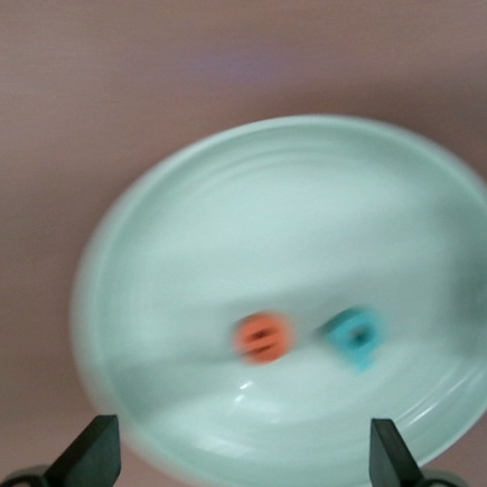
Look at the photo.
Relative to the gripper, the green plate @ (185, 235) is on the left.
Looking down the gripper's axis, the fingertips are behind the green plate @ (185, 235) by 3.9 cm.
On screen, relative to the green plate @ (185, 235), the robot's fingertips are lower.
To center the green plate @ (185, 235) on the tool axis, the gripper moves 3.0 cm left and 7.1 cm up.
